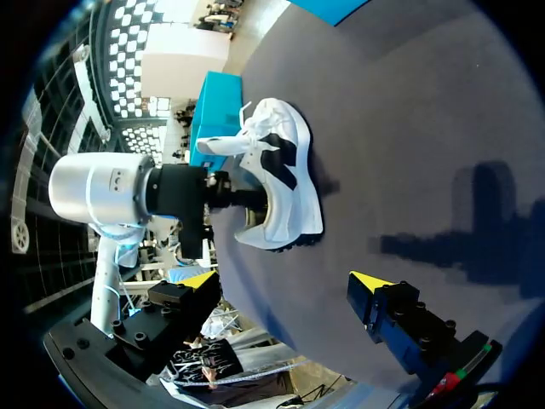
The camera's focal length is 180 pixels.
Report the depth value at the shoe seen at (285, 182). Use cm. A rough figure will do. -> 25 centimetres
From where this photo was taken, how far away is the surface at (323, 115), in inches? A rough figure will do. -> 10 inches
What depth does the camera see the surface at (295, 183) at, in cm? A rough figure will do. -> 27 centimetres
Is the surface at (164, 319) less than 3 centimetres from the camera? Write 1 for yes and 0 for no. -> 0
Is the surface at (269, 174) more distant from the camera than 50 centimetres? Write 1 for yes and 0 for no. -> 0
